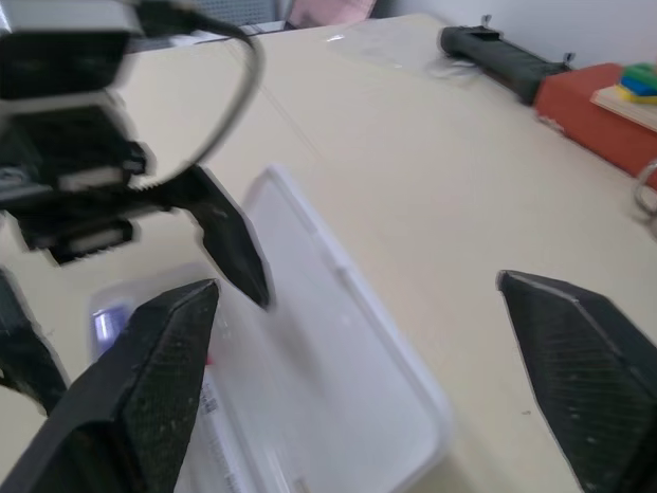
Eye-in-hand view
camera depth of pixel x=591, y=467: 68 mm
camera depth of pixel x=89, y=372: 62 mm
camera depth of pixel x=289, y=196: 241 mm
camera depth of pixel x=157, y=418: 64 mm
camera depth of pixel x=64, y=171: 143 mm
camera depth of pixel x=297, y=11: 1055 mm
